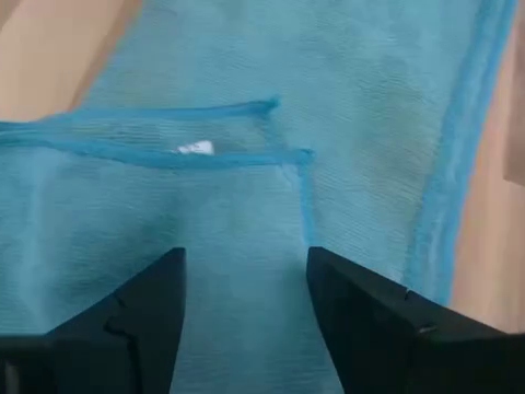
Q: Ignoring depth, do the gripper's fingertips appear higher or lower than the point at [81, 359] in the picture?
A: higher
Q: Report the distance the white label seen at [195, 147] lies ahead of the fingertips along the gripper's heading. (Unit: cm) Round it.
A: 4
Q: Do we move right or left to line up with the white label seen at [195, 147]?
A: left
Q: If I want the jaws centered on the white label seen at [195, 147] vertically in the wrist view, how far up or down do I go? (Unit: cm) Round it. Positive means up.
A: 3
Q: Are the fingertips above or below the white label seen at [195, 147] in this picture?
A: below
